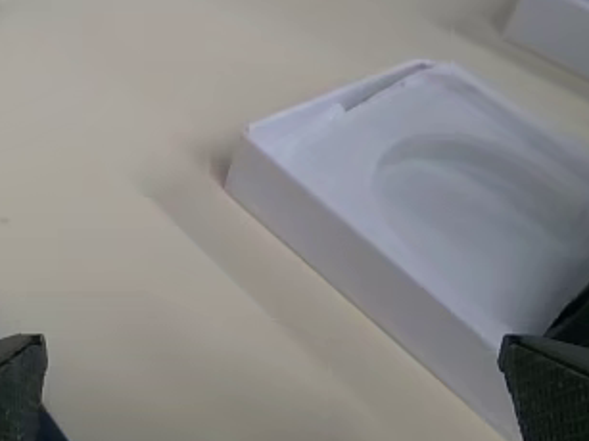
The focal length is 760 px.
Report the point-to-point distance between point x=330, y=280 and the box at x=436, y=213. Use centimeters.
The distance separating point x=330, y=280 and the box at x=436, y=213 is roughly 4.4 cm.
How far is point x=369, y=171 located from point x=472, y=131, in centimeters?
Point x=369, y=171 and point x=472, y=131 sit about 5.1 cm from each other.
What distance separates point x=565, y=334 from point x=436, y=96, in centimeters?
Measured point to point, point x=565, y=334 and point x=436, y=96 are 10.5 cm apart.
How far from the camera would you say the box at x=436, y=213 is, in centimeters?
As far as I can tell, the box at x=436, y=213 is 23.2 cm from the camera.
How far off is point x=565, y=334 from whoever took this picture, in centimeters?
The distance from the camera to point x=565, y=334 is 18.6 cm.
what is distance of point x=472, y=131 to the camera
Use centimeters.
Looking through the camera, point x=472, y=131 is about 25.8 cm away.
Would point x=330, y=280 be more than 40 cm from the camera in this shot? Return a boolean.
False
